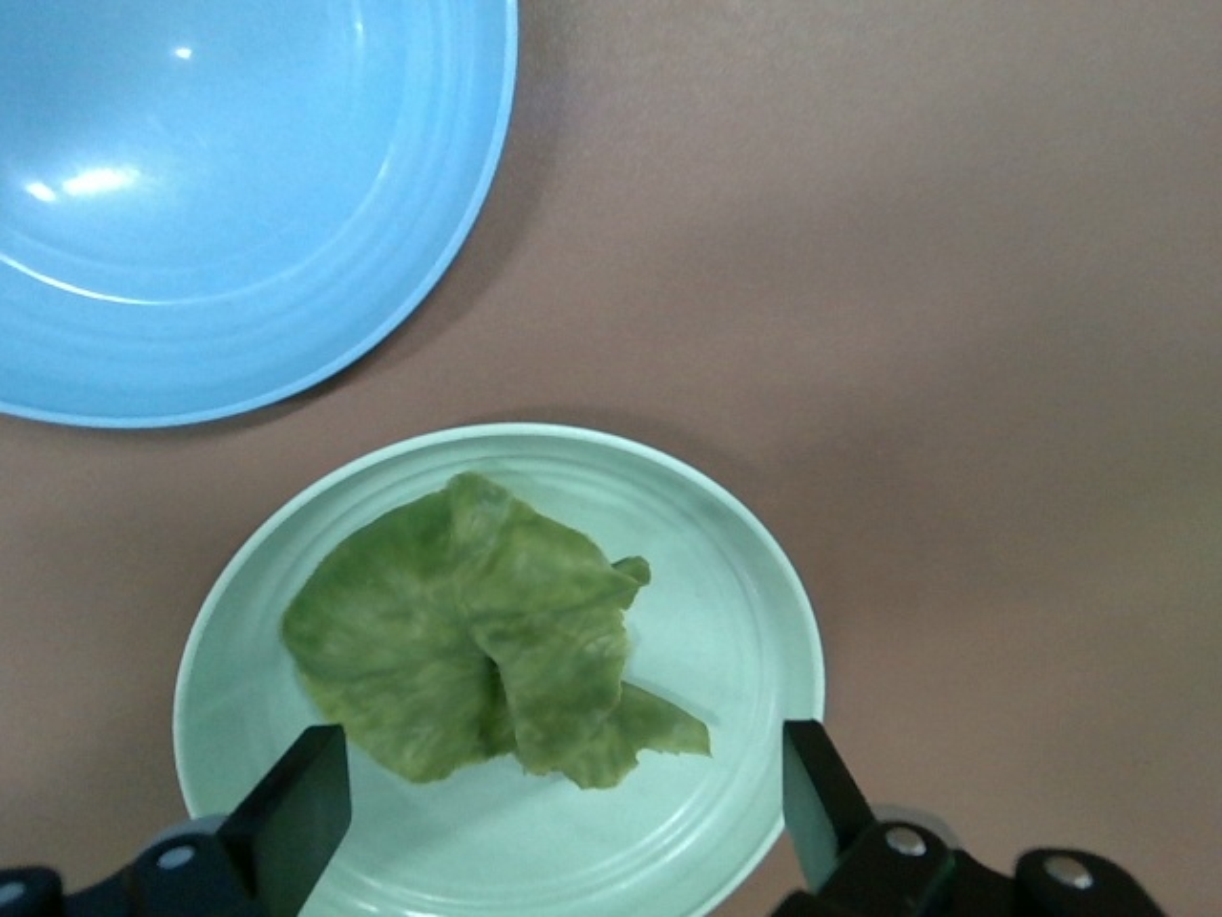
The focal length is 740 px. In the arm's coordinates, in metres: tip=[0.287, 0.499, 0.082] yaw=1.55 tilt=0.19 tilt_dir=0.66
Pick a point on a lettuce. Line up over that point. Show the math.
Lettuce: pixel (461, 635)
Going straight down, the gripper lands at: (553, 618)
Offset right in the picture ~ -0.028 m
Offset up in the picture ~ -0.006 m
Picture right, in the arm's axes = (cos(yaw), sin(yaw)) = (cos(1.55), sin(1.55)) = (0.021, 1.000)
Picture up, in the arm's axes = (-sin(yaw), cos(yaw)) = (-1.000, 0.021)
Move = offset right * picture right + offset up * picture up = -0.028 * (0.021, 1.000) + (-0.006) * (-1.000, 0.021) = (0.005, -0.028) m
Goal = tip + move = (0.287, 0.499) + (0.005, -0.028) = (0.292, 0.471) m
Length of the move = sqrt(0.005**2 + (-0.028)**2) = 0.028 m
Lined up before the move (within 0.02 m)? 0.028 >= 0.02, so no
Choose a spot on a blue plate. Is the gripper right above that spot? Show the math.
Blue plate: pixel (243, 182)
Going straight down, the gripper lands at: (553, 618)
Offset right in the picture ~ -0.080 m
Offset up in the picture ~ 0.122 m
Picture right, in the arm's axes = (cos(yaw), sin(yaw)) = (cos(1.55), sin(1.55)) = (0.021, 1.000)
Picture up, in the arm's axes = (-sin(yaw), cos(yaw)) = (-1.000, 0.021)
Move = offset right * picture right + offset up * picture up = -0.080 * (0.021, 1.000) + 0.122 * (-1.000, 0.021) = (-0.124, -0.077) m
Goal = tip + move = (0.287, 0.499) + (-0.124, -0.077) = (0.163, 0.422) m
Length of the move = sqrt((-0.124)**2 + (-0.077)**2) = 0.146 m
Lined up (within 0.02 m)? 0.146 >= 0.02, so no
